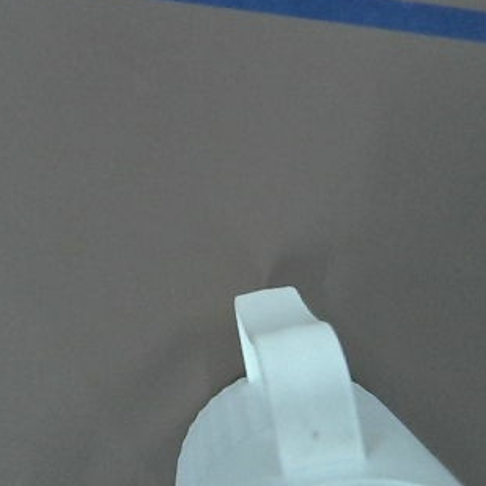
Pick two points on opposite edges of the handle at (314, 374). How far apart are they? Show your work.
True size: about 1.9 cm
Edge pixels: (261, 388), (346, 367)
Size in pixels = sqrt((346 - 261)^2 + (388 - 367)^2) = 88 px
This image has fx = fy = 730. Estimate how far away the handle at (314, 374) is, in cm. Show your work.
Distance from the camera = focal length * true size / size in pixels = 730 * 1.9 / 88 = 15.8 cm
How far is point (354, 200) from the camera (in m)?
0.24
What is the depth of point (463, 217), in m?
0.24
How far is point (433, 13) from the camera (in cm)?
23.4
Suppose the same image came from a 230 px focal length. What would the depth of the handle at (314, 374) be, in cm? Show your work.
Distance from the camera = focal length * true size / size in pixels = 230 * 1.9 / 88 = 5.0 cm
